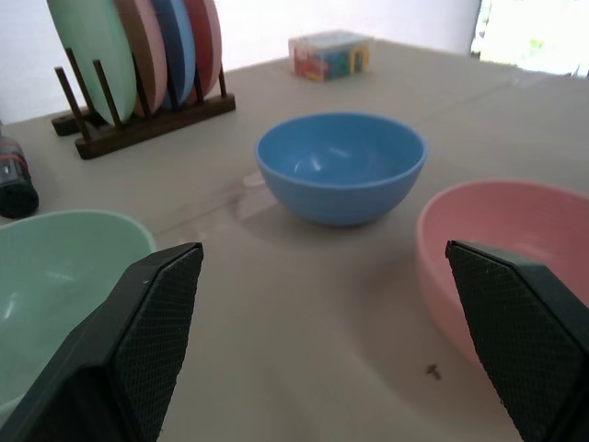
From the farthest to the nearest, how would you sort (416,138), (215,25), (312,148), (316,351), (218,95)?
(218,95) → (215,25) → (312,148) → (416,138) → (316,351)

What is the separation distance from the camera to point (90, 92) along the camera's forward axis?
1.564ft

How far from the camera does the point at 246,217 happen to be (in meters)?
0.314

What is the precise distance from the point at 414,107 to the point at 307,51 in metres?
0.218

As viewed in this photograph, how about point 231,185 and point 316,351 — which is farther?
point 231,185

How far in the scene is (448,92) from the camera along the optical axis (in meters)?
0.535

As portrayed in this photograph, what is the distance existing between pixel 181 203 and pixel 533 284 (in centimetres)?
30.9

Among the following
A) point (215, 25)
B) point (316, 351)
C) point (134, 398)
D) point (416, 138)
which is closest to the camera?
point (134, 398)

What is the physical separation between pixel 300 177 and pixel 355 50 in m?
0.375

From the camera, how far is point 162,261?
0.082 metres

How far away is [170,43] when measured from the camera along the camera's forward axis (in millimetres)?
418

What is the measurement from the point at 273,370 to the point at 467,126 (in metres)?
0.382

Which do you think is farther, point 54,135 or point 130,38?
point 54,135

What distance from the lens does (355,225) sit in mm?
295

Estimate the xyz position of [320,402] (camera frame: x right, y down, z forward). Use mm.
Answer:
(13, 90, 180)

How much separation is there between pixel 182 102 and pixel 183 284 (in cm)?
46.4

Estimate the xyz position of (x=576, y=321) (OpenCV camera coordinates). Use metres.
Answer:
(0.048, 0.017, 0.061)

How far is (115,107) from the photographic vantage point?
0.443m

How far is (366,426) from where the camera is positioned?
16.9cm

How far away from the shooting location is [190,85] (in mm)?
464

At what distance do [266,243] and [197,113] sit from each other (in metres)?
0.289

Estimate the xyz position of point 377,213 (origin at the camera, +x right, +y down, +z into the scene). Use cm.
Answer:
(6.3, -0.7, 27.5)

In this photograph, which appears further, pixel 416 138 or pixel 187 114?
pixel 187 114
